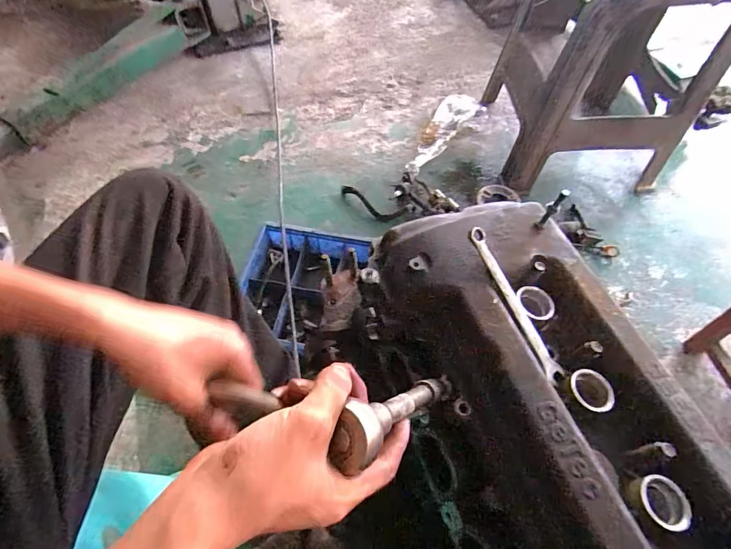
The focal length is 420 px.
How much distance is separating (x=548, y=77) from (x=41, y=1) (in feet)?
7.09

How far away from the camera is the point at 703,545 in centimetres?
30.5

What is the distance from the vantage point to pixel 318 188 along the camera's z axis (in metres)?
1.31

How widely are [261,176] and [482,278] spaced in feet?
3.52

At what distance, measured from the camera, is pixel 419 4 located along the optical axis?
195.9 centimetres

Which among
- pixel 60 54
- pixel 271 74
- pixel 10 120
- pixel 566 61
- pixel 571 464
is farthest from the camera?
pixel 60 54

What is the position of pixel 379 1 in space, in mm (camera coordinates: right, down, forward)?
(65, -1264, 1951)

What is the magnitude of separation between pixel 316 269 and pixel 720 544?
956 millimetres

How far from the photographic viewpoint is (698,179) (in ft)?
4.45

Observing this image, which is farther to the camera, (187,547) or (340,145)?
(340,145)

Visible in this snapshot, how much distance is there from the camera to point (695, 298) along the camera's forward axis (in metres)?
1.10

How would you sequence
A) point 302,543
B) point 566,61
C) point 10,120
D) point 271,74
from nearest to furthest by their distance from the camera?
point 302,543
point 566,61
point 10,120
point 271,74

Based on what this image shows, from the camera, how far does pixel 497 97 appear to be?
152.0 cm

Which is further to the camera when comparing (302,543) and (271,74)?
(271,74)

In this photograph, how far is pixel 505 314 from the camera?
1.226 feet

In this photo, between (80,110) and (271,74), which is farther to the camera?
(271,74)

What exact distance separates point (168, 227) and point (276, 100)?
3.852ft

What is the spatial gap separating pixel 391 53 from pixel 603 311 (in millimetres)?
1634

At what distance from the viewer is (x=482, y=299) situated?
1.262 ft

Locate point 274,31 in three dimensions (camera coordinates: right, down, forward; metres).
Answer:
(-0.368, -0.979, 1.697)

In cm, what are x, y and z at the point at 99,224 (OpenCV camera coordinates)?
(-29.5, -5.5, 46.8)

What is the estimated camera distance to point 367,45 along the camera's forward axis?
5.703 ft

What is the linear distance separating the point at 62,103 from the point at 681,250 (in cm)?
199.1
